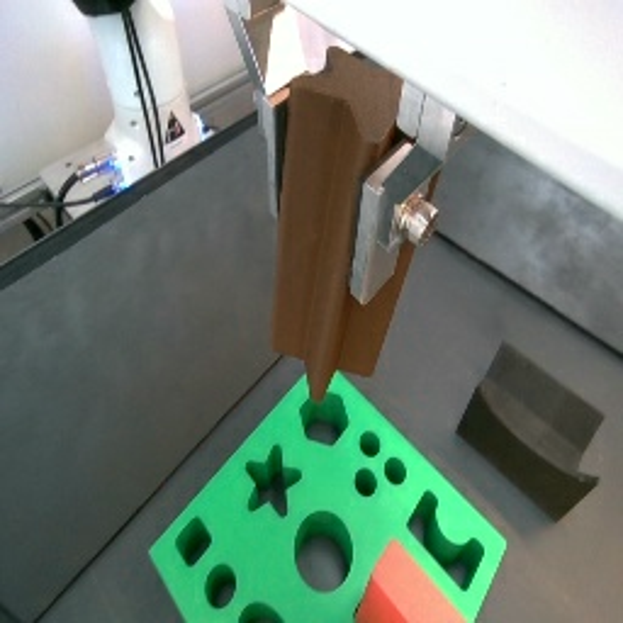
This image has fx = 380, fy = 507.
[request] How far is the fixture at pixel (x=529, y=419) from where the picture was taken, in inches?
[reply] 17.8in
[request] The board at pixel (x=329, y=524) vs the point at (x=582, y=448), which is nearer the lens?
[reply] The board at pixel (x=329, y=524)
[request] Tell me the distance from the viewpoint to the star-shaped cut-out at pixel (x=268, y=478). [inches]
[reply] 15.9in
